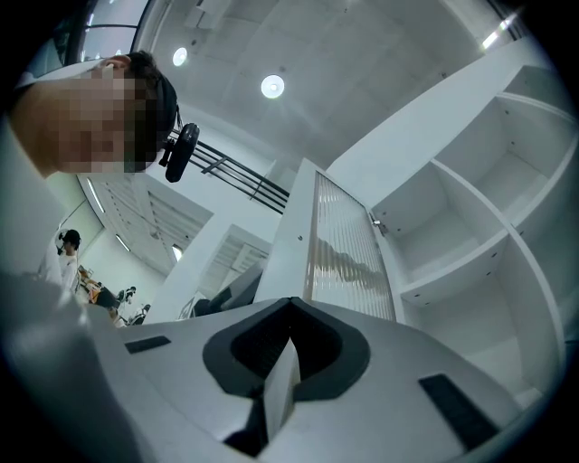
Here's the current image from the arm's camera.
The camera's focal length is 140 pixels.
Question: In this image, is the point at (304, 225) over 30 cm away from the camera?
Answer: No.

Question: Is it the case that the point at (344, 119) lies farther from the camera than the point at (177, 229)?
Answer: Yes.

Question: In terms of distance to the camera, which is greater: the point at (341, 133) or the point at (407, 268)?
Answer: The point at (341, 133).

